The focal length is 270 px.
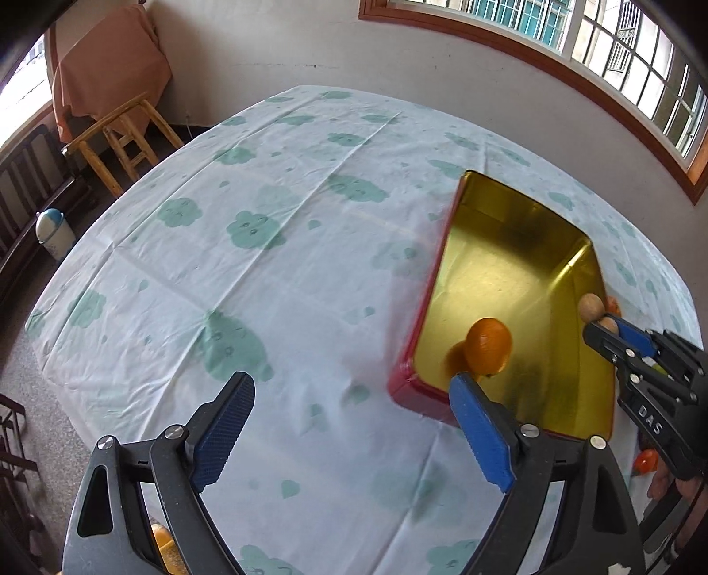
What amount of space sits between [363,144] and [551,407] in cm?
38.5

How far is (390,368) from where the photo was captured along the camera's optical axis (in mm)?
181

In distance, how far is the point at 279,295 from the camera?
204 millimetres

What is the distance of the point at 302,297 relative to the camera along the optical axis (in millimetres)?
204

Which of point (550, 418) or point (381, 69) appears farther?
point (381, 69)

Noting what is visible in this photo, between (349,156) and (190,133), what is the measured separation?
1.930 m

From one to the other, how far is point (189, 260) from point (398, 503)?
25.3 centimetres

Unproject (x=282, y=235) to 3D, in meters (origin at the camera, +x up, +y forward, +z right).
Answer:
(0.059, 0.236, -0.063)

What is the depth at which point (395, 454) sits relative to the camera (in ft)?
0.494

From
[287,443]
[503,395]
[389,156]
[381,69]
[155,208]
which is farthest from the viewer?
[381,69]

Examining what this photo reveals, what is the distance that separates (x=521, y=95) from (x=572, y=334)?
920 millimetres

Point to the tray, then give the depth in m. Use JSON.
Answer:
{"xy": [452, 266], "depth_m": 0.233}

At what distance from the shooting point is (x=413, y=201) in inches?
10.92

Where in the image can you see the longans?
[592, 306]

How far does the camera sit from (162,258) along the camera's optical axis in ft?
0.701

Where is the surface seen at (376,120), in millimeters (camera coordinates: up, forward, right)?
(312, 398, 42)

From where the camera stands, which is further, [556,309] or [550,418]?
[556,309]

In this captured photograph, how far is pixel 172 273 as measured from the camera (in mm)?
206

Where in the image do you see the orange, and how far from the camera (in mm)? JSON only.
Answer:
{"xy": [489, 345], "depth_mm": 161}

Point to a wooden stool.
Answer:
(124, 133)

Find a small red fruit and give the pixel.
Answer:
[645,461]

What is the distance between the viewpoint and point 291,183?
279mm
